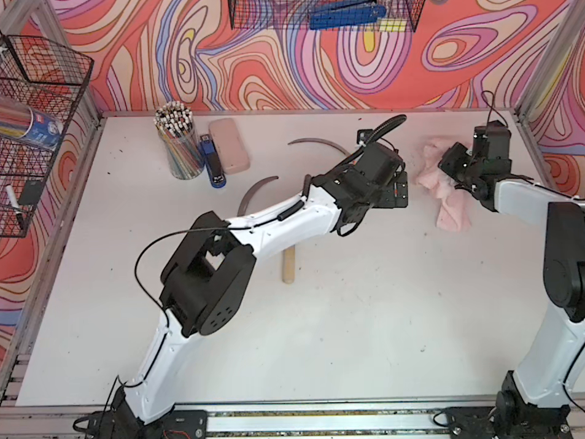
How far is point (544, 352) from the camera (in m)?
0.604
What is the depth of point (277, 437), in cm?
76.3
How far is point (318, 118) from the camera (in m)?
1.237
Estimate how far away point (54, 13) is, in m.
1.016
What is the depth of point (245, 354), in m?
0.850
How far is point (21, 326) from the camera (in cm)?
91.5
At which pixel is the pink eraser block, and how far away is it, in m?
(236, 159), 1.098 m
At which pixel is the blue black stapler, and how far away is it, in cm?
(216, 177), 106.9 cm
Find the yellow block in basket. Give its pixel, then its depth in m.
(394, 24), 0.858 m
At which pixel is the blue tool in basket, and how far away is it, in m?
(365, 11), 0.873 m
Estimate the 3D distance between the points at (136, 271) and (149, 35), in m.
0.707
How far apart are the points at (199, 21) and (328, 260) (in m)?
0.622
